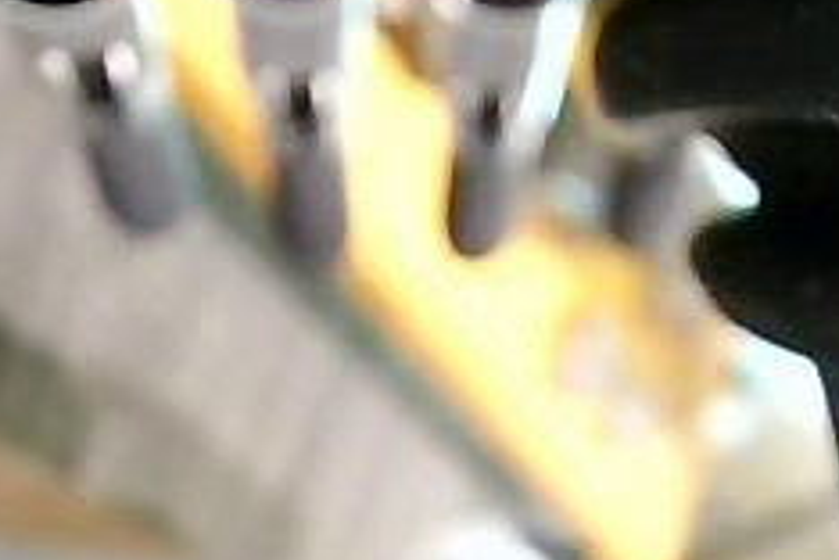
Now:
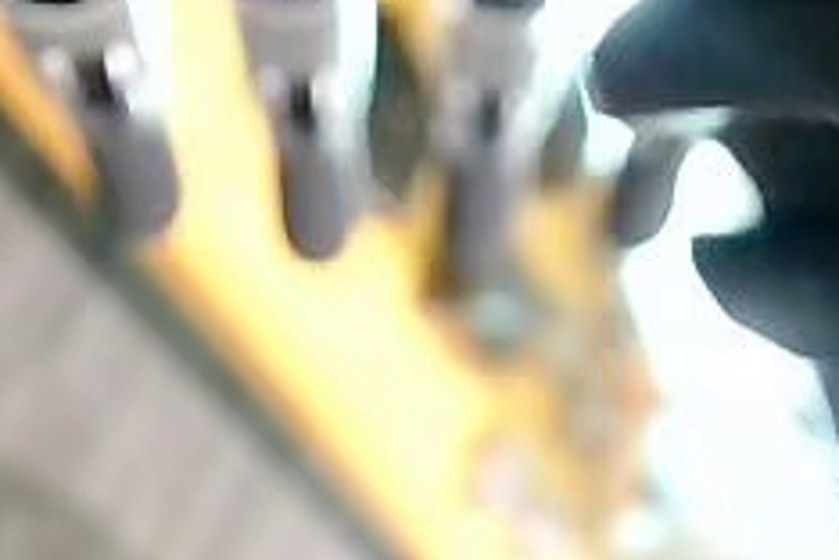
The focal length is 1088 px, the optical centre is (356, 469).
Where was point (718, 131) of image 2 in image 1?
on the gripper
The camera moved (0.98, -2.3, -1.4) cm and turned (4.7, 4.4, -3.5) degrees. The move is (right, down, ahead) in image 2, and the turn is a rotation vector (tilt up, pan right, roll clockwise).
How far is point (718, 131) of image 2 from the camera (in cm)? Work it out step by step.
Match in image 1: it moves with the camera, so can't triangulate
Depth ≈ 7.5 cm
